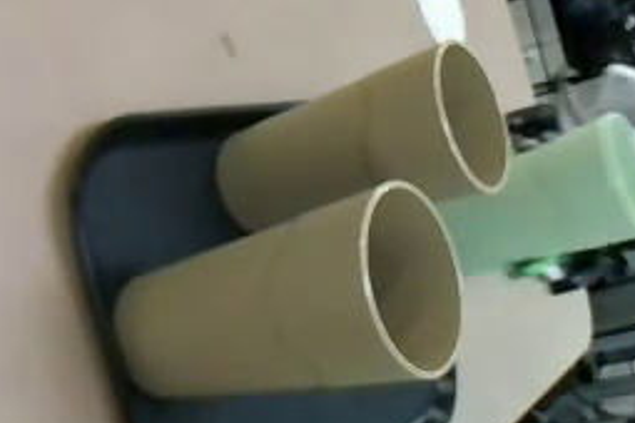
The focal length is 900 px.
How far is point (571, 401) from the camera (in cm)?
260.9
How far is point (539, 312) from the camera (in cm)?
85.6
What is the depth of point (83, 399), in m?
0.390
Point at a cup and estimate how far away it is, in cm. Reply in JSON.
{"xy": [342, 297], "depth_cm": 33.0}
